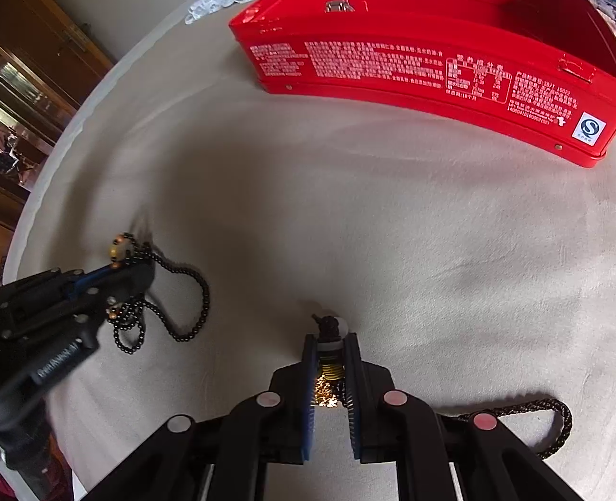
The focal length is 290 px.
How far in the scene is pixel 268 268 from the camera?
0.15 meters

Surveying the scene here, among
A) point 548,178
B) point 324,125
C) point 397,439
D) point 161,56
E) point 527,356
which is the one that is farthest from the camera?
point 161,56

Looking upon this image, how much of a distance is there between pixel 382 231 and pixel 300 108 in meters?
0.11

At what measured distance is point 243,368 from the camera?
133 millimetres

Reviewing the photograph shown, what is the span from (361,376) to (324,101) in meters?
0.17

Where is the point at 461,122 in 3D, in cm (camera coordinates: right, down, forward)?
(8.8, -7.6, 14.2)

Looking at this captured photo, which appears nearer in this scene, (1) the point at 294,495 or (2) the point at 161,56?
(1) the point at 294,495

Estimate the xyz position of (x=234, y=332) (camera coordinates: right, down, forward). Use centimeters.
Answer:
(-3.8, 4.1, 14.1)

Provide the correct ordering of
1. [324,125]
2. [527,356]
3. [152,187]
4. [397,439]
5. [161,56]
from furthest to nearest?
[161,56], [152,187], [324,125], [527,356], [397,439]

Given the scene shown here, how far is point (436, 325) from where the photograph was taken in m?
0.11

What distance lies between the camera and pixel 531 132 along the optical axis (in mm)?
117

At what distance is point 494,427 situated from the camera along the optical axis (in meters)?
0.06

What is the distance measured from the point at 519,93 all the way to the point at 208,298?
19.7 centimetres

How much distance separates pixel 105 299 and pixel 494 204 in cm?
21.1

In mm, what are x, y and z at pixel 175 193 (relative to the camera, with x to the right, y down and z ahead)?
(-96, -42, 194)

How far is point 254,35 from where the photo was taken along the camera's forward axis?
14.8cm

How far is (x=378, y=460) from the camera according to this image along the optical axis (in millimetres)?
60

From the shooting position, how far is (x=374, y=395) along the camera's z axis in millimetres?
77

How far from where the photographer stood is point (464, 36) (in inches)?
3.65

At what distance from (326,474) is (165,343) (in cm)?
11.5

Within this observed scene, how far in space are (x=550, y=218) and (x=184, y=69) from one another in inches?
15.00

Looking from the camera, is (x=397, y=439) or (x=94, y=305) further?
(x=94, y=305)
